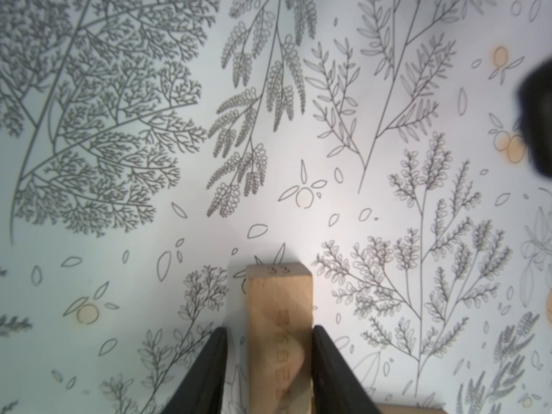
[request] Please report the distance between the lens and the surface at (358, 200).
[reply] 10.5 centimeters
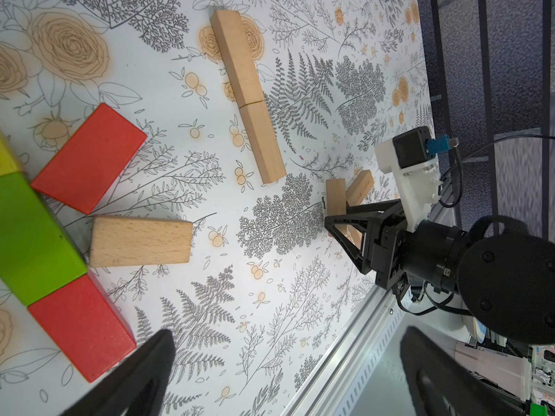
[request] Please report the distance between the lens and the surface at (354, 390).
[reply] 37.0 centimeters
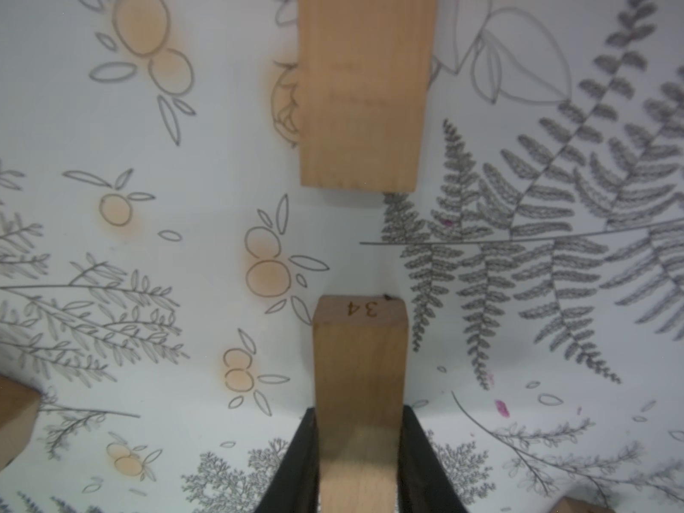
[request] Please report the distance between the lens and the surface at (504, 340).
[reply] 8.8 centimeters
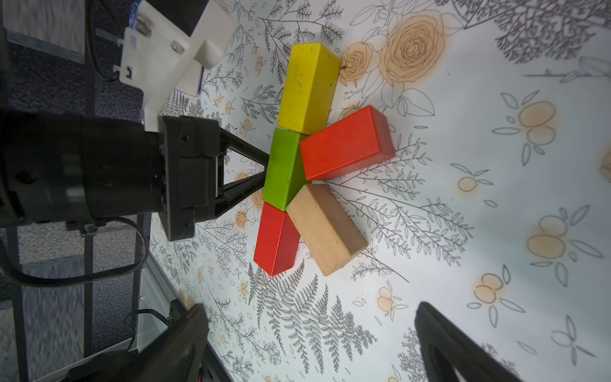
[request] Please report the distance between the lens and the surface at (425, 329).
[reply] 8.6 centimeters
